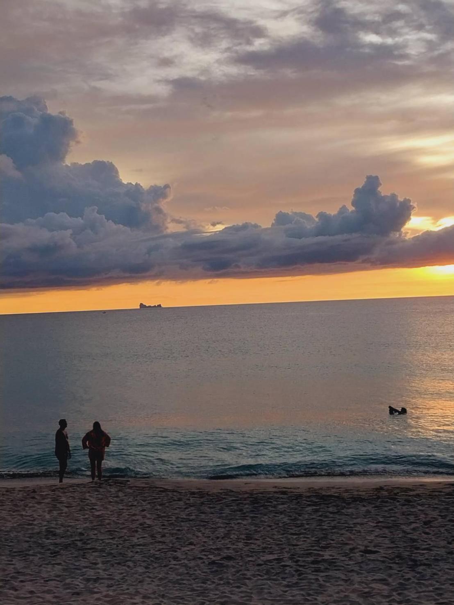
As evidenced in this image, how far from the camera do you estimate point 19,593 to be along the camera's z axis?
1156cm

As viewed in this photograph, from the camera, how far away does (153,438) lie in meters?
37.8

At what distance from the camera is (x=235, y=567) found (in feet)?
42.7

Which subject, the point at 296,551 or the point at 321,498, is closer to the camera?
the point at 296,551

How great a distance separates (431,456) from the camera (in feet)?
99.3

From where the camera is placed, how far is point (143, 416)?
4694cm

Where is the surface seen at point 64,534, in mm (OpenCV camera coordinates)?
(-4249, 6075, 15516)

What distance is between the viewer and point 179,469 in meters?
29.2

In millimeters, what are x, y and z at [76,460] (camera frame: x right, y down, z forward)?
(-7830, 8226, 30938)

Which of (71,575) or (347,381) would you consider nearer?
(71,575)

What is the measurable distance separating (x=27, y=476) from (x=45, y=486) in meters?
6.55

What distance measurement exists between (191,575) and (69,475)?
1644 centimetres

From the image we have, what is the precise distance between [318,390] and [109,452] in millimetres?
29125

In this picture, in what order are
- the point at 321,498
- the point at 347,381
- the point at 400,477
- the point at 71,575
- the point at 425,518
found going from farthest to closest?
the point at 347,381, the point at 400,477, the point at 321,498, the point at 425,518, the point at 71,575

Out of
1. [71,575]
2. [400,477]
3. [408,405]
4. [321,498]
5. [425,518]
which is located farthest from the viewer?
[408,405]

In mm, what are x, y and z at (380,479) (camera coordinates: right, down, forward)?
(6537, 7561, 25344)

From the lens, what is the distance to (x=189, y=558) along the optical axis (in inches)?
538

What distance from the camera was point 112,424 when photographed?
4425 centimetres

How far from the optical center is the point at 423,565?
41.6 ft

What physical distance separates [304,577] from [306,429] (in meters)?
26.8

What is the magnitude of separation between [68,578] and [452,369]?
6701 cm

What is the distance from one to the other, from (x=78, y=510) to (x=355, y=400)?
3679 centimetres

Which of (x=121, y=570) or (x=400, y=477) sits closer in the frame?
(x=121, y=570)
